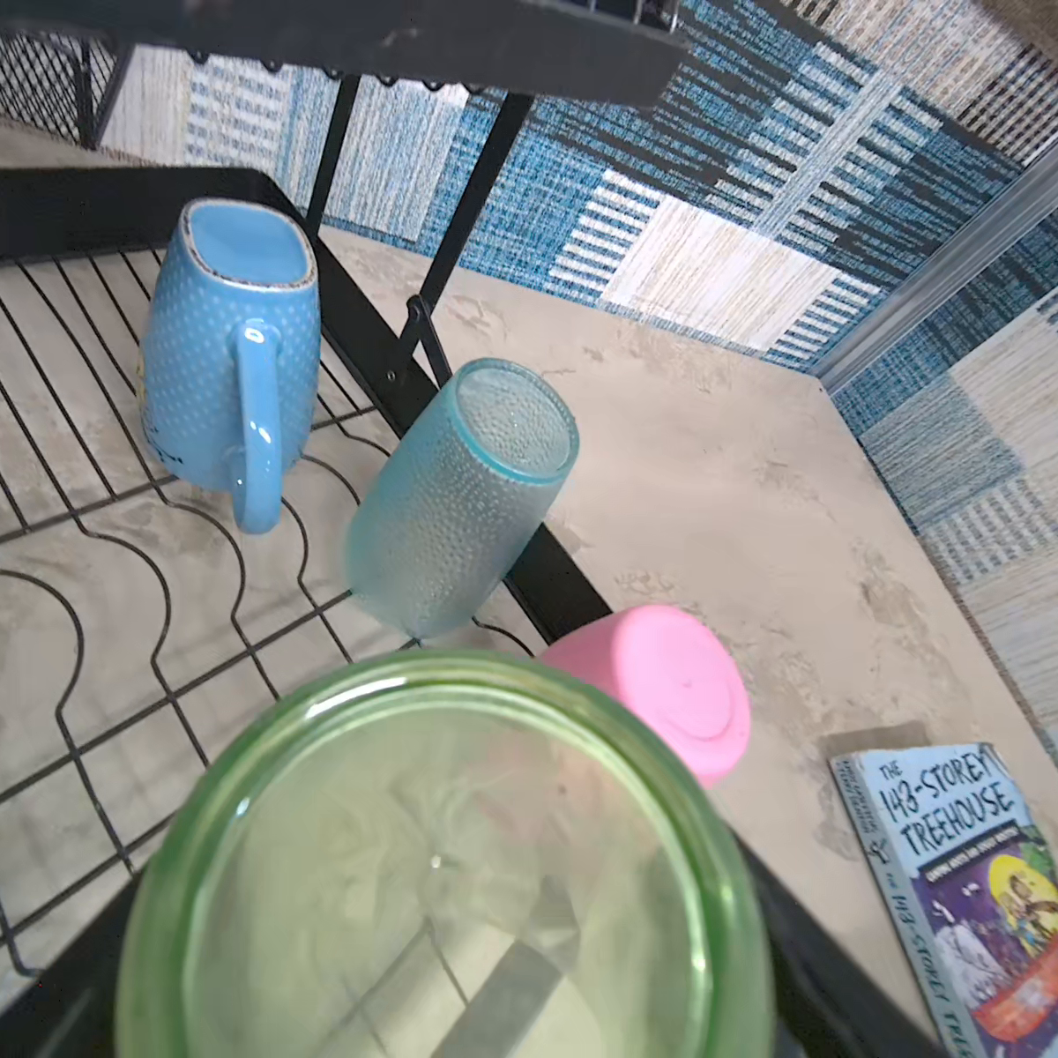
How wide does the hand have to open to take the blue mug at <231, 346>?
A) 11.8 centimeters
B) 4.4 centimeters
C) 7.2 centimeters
C) 7.2 centimeters
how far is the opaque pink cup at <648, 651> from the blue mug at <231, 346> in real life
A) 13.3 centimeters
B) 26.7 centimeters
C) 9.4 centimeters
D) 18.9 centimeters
D) 18.9 centimeters
